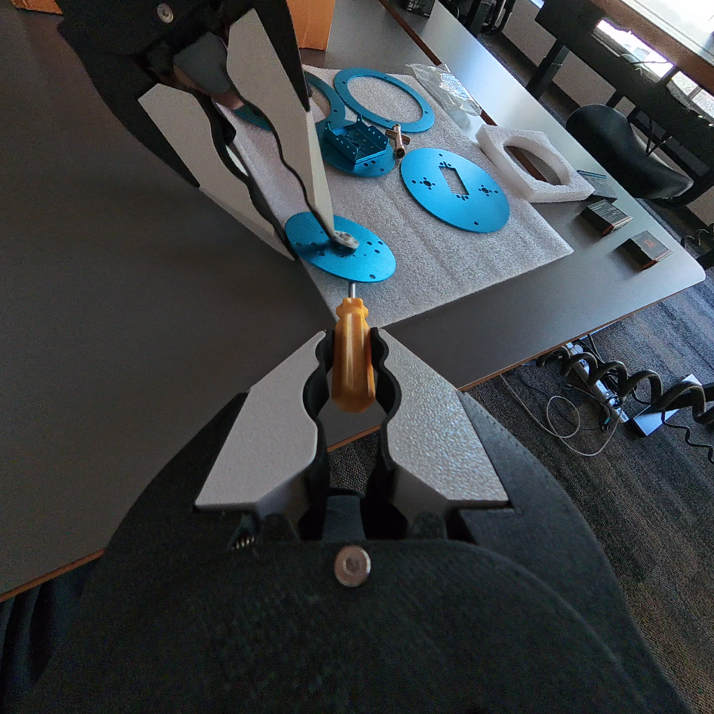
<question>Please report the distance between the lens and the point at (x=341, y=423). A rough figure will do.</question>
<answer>17 centimeters</answer>
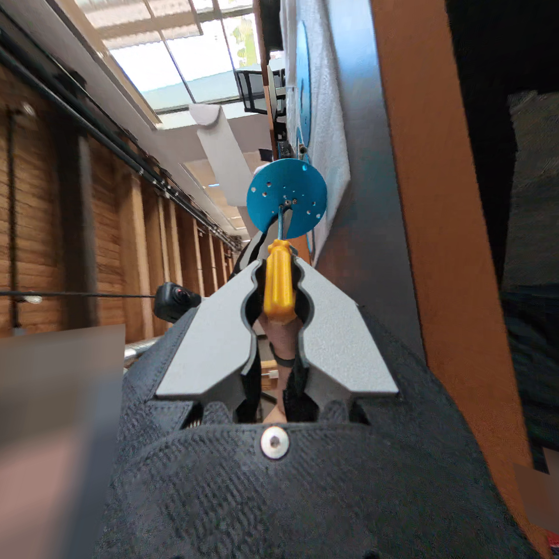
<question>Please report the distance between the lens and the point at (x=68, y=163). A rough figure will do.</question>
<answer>288 centimeters</answer>
